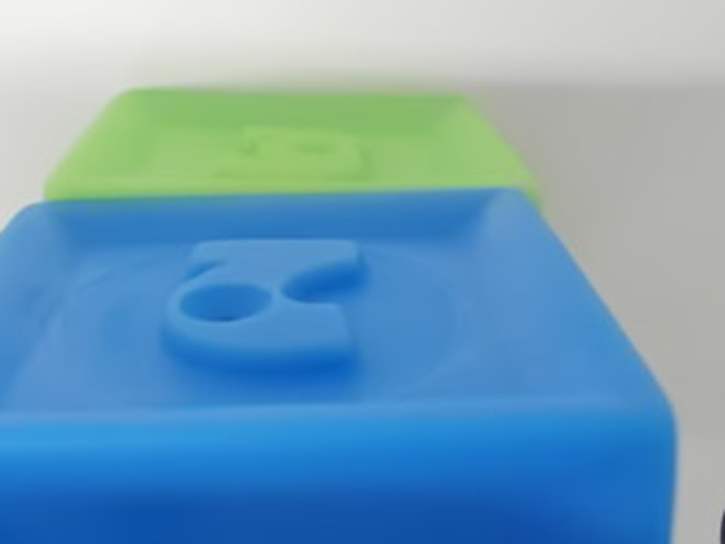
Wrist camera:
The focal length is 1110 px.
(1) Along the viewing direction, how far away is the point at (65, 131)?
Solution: 0.167 meters.
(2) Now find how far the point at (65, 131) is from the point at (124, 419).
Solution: 0.106 meters.
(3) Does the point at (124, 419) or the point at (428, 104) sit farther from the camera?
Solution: The point at (428, 104).
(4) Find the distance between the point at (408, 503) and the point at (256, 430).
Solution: 0.011 meters.
